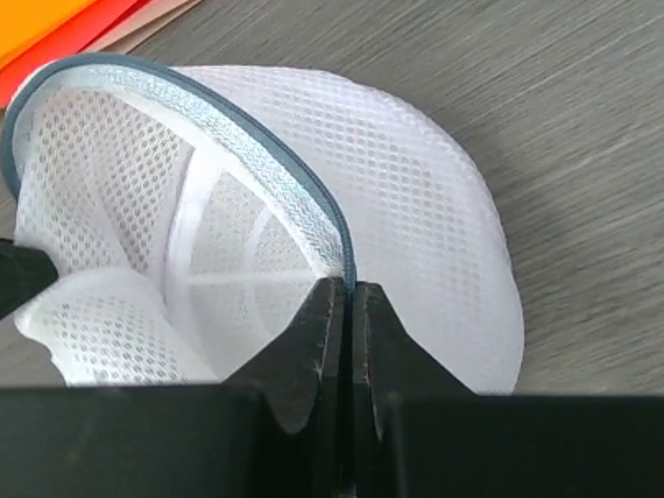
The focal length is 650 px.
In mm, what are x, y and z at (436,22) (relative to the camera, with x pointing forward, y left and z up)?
(294, -49, 106)

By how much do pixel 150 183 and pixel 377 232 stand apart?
0.085m

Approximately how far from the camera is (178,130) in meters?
0.176

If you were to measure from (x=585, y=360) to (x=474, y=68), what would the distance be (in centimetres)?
13.5

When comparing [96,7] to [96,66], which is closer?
[96,66]

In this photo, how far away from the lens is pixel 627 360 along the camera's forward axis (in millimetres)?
246

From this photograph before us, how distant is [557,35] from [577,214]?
0.077m

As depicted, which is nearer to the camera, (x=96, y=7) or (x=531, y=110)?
(x=531, y=110)

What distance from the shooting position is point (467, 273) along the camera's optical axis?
0.697 ft

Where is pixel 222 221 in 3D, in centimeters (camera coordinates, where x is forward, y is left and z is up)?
(22.8, 3.8, 1.0)

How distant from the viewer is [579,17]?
10.24 inches

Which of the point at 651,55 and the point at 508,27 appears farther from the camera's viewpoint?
the point at 508,27

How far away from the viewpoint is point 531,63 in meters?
0.270

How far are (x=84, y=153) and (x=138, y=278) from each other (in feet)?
0.155

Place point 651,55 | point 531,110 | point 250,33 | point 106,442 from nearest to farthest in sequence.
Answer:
point 106,442 → point 651,55 → point 531,110 → point 250,33

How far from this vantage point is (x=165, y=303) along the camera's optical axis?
0.234 meters

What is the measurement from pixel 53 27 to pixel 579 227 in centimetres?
32.4

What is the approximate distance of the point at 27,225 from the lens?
0.235 metres

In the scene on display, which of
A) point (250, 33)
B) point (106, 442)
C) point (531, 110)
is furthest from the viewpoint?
point (250, 33)

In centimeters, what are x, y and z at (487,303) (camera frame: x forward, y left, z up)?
(21.6, -5.3, -1.8)

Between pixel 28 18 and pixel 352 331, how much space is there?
0.369m

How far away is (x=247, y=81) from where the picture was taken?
21.0 cm

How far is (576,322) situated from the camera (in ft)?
0.842
